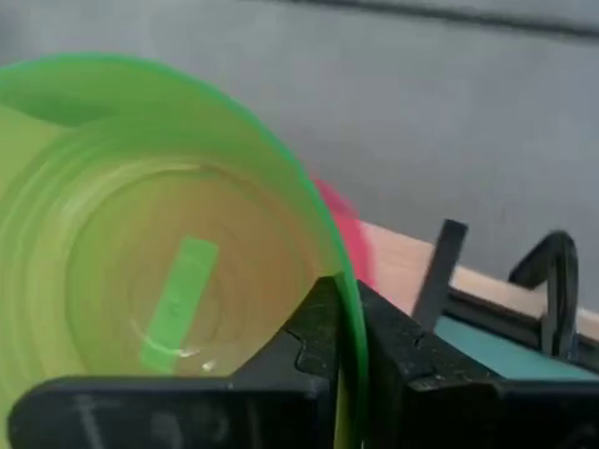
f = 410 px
From where the picture was taken, the spot at (85, 172) is about 14.2 cm away.
The spot at (461, 288) has a depth from the camera of 33.5 cm.
As for the spot at (449, 67) and the spot at (593, 180), the farther away is the spot at (449, 67).
Along the camera's viewing axis, the spot at (141, 107) is 12.6 cm out.
In terms of distance to the camera, between the spot at (301, 90) and the spot at (124, 131) the larger belongs to the spot at (301, 90).
distance from the spot at (124, 131) to the spot at (85, 172) is roughly 2.3 cm
The distance from the spot at (141, 107) to the spot at (301, 90) is 135.8 cm.
